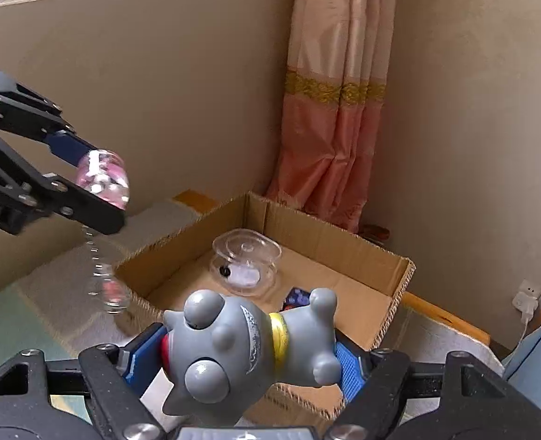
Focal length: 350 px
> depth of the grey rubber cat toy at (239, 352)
The range from the camera to the grey rubber cat toy at (239, 352) is 10.7 centimetres.
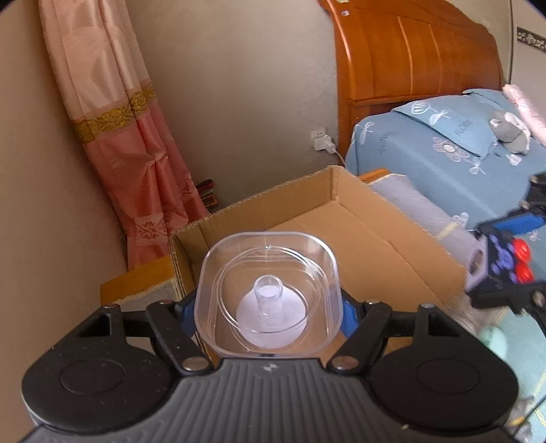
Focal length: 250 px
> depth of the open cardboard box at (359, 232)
The range from the camera to the open cardboard box at (359, 232) is 34.2 centimetres.
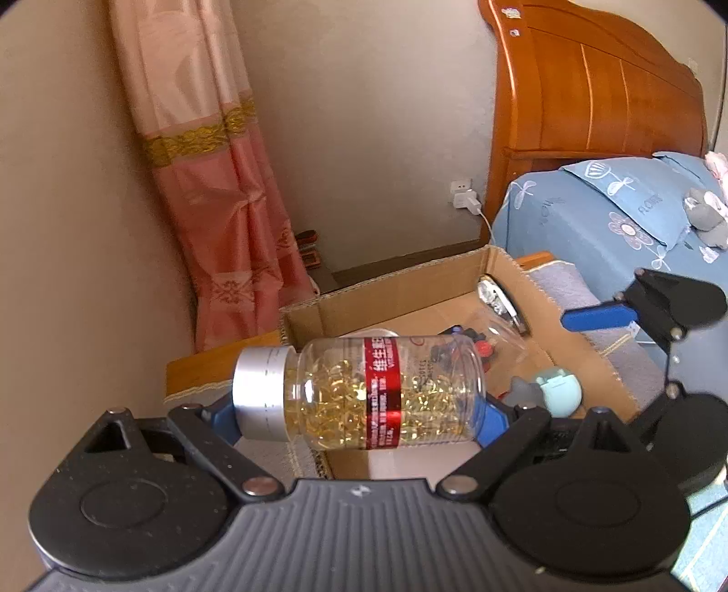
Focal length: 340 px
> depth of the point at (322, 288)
The range from the camera to the point at (322, 288) is 96.3 centimetres.
